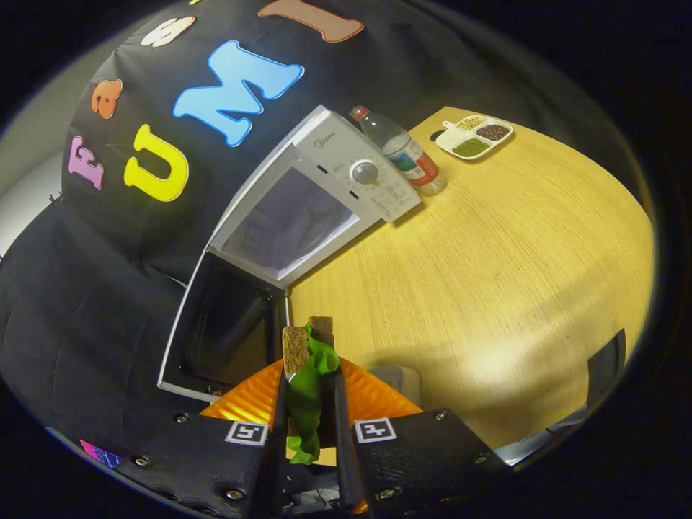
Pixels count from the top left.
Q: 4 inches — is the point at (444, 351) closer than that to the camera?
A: no
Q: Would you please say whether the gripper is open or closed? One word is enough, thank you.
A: Closed
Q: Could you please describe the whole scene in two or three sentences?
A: A gripper with orange fingers holds a brown and green item above a light wooden table. A white microwave with its door open stands on the table, next to a clear plastic bottle with a red cap and a white divided dish of small foods. Behind them is a dark cloth backdrop decorated with large colourful letters.
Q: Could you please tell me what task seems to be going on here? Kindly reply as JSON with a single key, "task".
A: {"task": "holding a brown and green item in front of an open microwave, possibly to put it in or after taking it out"}
